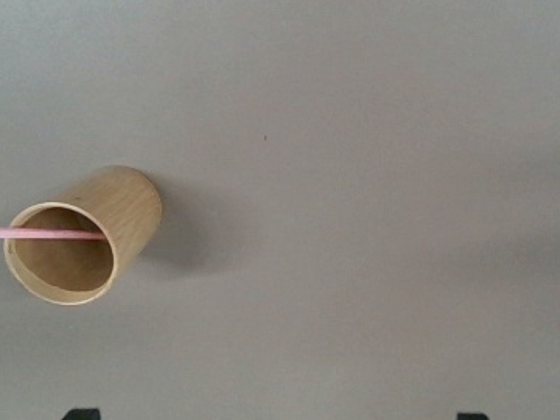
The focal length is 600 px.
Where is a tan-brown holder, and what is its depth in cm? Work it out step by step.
Location: (119, 204)
Opposite edges: (15, 277), (160, 201)
Apparent size = sqrt((160 - 15)^2 + (277 - 201)^2) = 164 px
Actual size: about 13.7 cm
Distance = focal length * actual size / apparent size = 600 * 13.7 / 164 = 50.1 cm
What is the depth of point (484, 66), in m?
0.52
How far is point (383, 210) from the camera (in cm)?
55.3
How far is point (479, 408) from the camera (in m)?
0.61
